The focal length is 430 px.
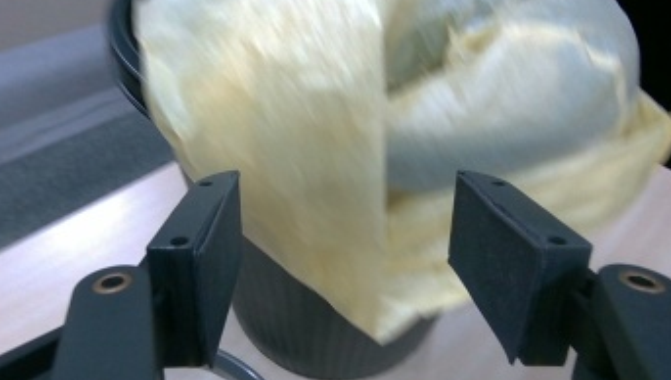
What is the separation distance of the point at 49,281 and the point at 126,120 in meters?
1.315

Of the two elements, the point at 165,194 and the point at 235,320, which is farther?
the point at 165,194

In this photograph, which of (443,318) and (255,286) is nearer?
(255,286)

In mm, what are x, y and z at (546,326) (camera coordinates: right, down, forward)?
(37, 24, 77)

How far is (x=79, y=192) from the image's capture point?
128.5 cm

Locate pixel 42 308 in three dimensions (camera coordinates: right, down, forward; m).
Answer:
(-0.263, 0.106, 0.368)

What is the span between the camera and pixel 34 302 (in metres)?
0.371

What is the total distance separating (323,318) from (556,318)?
20.5 centimetres

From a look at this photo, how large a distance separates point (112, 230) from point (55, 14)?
4.141ft

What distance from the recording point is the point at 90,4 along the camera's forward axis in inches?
53.64

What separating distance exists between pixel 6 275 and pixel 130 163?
1.082 m

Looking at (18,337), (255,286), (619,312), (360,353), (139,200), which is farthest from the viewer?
(139,200)

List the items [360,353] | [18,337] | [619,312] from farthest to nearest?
[18,337] > [360,353] > [619,312]

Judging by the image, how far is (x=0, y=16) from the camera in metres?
1.202

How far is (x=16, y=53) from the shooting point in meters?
1.850

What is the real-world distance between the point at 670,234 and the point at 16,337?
65.0 centimetres

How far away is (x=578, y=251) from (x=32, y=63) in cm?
228.9

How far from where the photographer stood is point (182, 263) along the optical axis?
2.76 inches

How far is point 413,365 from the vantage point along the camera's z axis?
0.359m

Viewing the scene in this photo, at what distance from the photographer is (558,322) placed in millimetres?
77

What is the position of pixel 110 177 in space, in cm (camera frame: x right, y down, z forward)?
(-73.3, -4.1, 134.0)

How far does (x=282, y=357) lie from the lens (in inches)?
13.05

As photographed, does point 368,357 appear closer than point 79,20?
Yes
